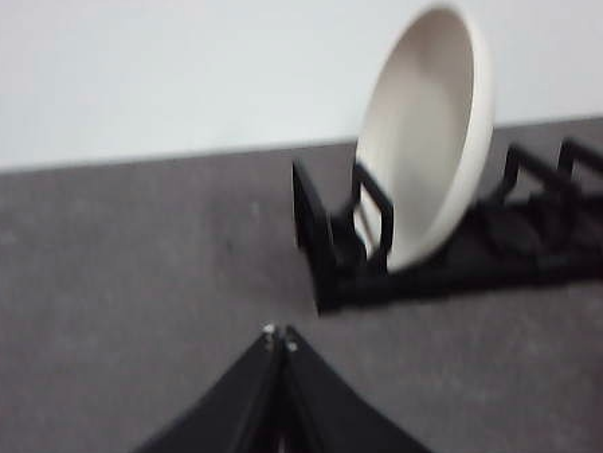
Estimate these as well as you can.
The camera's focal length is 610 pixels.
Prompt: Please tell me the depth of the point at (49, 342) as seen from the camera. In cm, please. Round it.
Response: 42

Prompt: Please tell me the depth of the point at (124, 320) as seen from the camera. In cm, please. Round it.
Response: 44

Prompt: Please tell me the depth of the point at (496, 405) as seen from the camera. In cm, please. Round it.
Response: 35

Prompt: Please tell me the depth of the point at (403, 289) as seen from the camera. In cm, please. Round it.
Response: 44

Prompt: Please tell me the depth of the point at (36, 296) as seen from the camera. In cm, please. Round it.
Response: 47

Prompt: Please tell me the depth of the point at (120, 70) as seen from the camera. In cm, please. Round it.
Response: 72

